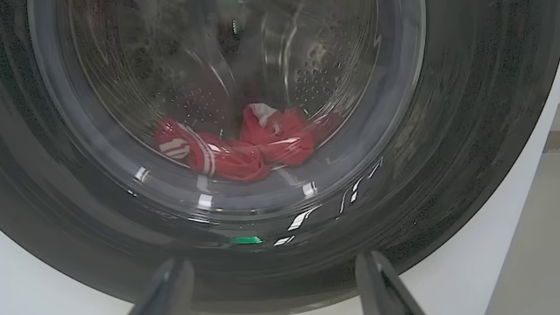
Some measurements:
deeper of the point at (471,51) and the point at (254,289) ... the point at (254,289)
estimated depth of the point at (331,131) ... 43.3 cm
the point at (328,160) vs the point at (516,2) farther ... the point at (328,160)
